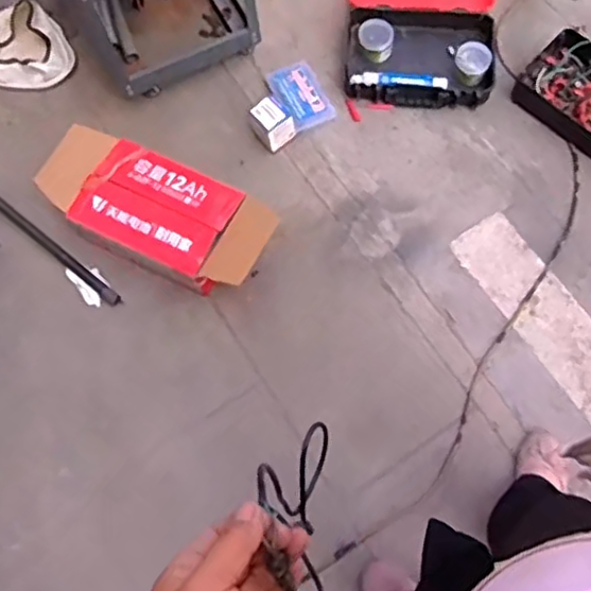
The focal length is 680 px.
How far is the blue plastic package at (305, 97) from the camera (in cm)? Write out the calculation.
Edges: (283, 68), (316, 125)
Real size ≈ 15.6 cm
Size in pixels = √((316 − 283)² + (125 − 68)²) = 66 px
Distance = focal length × real size ÷ size in pixels = 680 × 15.6 ÷ 66 = 160.7 cm
